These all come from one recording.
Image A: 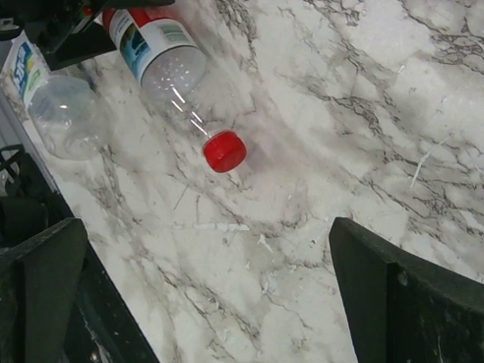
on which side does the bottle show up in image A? left
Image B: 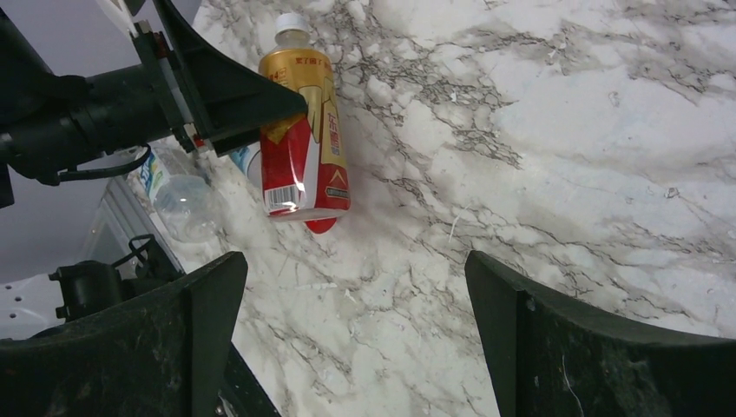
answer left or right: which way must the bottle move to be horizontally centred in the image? right
